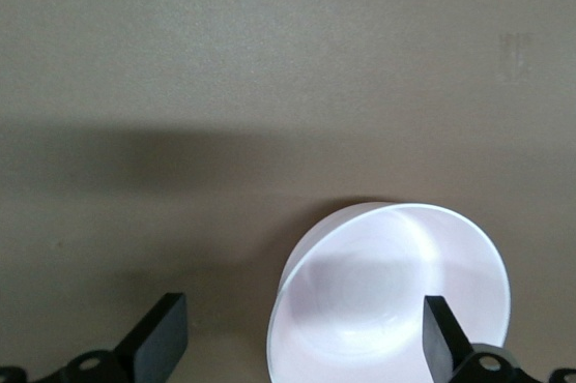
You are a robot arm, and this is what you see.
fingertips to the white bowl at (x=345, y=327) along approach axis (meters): 0.052
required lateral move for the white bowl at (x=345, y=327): right
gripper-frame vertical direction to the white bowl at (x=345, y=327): down
